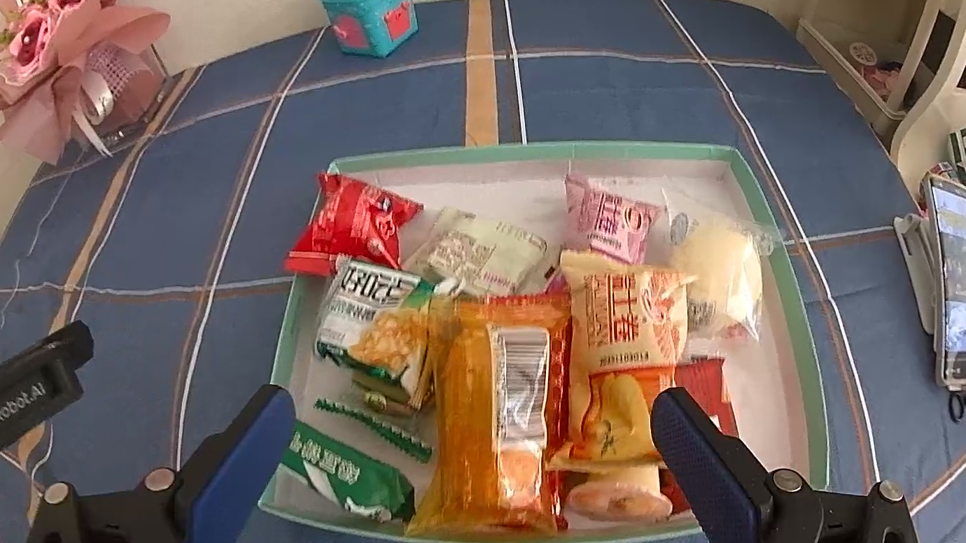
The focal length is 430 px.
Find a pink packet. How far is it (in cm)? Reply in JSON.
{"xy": [610, 224], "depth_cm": 22.0}
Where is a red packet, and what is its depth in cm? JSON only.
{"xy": [358, 221], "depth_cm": 23.4}
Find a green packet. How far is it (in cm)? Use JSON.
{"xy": [354, 480], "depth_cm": 16.5}
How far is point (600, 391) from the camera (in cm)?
16.5
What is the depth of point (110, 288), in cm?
29.9
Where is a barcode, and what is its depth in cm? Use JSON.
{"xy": [521, 350], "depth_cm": 16.1}
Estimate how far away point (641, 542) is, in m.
0.17
